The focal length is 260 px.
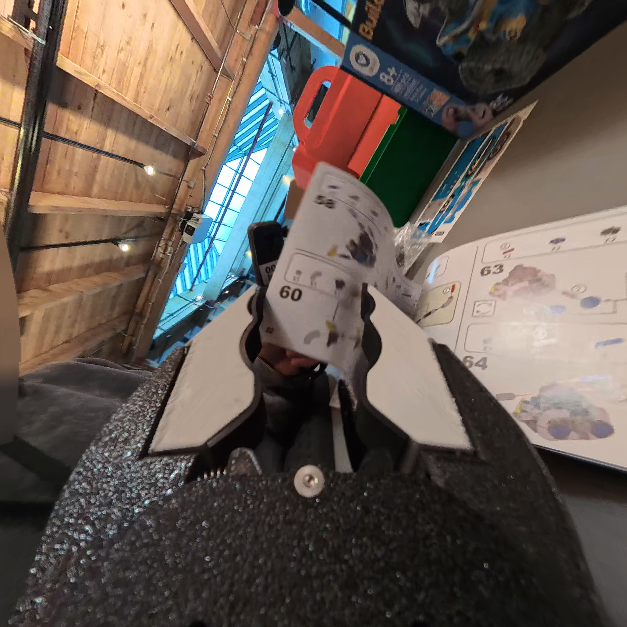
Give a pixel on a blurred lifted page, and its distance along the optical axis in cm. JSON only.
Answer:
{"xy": [325, 271], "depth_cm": 14.2}

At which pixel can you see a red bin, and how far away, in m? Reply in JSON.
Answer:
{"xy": [339, 122], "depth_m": 0.627}

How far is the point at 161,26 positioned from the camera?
304.8 centimetres

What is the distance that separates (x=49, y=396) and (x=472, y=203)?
556 mm

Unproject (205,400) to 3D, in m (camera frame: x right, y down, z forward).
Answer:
(-0.030, 0.024, 0.072)

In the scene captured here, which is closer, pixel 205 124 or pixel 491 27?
pixel 491 27

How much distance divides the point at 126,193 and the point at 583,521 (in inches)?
200.48

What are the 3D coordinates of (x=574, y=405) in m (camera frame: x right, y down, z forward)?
(0.107, 0.038, 0.108)

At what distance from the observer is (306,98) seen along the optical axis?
0.64m

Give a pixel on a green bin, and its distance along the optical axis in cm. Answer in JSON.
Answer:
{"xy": [407, 169], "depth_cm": 45.4}

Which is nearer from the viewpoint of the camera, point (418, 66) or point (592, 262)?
point (592, 262)

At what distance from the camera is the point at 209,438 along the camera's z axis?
6.3 centimetres

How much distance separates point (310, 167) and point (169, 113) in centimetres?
458.6

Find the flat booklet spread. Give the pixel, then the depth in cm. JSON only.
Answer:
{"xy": [525, 322], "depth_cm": 13.9}

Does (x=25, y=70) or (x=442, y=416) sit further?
(x=25, y=70)

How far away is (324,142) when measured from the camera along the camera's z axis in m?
0.64

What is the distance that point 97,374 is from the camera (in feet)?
1.24

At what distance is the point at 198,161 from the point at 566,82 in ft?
18.88

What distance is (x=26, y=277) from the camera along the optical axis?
10.043ft

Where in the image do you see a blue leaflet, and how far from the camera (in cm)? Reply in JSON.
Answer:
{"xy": [475, 176], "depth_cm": 32.8}

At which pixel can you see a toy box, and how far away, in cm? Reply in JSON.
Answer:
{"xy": [441, 51], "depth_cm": 30.5}

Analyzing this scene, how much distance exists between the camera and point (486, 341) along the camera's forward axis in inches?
5.83

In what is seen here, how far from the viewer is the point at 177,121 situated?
4.09 meters
